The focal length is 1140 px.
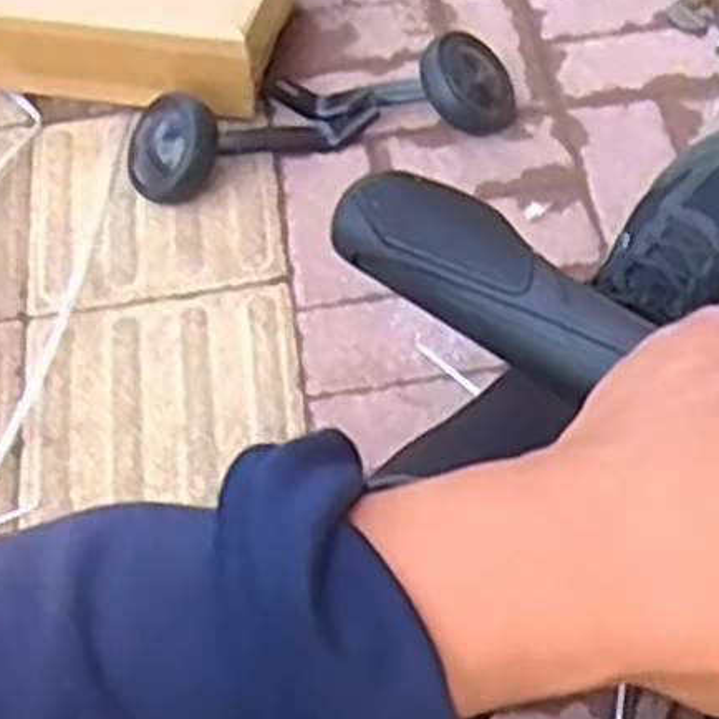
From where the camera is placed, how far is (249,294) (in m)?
1.112

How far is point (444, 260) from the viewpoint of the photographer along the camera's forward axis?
0.343 meters

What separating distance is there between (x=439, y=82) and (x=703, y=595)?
970 millimetres

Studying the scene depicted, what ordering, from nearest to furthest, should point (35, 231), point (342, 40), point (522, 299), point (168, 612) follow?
point (168, 612) → point (522, 299) → point (35, 231) → point (342, 40)

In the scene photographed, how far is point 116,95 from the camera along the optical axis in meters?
1.229

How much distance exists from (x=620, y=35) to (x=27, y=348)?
72.1cm

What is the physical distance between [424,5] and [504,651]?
1.197m

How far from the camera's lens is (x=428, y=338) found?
41.84 inches

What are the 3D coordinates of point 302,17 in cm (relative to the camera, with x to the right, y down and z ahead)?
(-6.6, -39.7, 133.8)

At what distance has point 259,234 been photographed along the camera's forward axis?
3.778ft

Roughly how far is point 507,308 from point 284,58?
41.07 inches

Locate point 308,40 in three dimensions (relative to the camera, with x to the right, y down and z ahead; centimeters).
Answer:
(-5.7, -36.5, 131.9)

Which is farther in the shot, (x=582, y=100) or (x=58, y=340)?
(x=582, y=100)

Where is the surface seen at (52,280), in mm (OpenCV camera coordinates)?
(-298, -76, 1134)

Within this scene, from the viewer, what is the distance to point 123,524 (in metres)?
0.268

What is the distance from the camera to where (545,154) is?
1.164 meters

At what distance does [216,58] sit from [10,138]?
0.255 metres

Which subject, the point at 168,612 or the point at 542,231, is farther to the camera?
the point at 542,231

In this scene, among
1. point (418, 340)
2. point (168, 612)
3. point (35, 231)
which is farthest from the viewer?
point (35, 231)

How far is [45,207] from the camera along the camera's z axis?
1190 mm

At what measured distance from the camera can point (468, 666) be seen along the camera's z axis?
241 mm

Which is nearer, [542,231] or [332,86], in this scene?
[542,231]

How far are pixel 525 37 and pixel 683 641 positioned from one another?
1.138 m
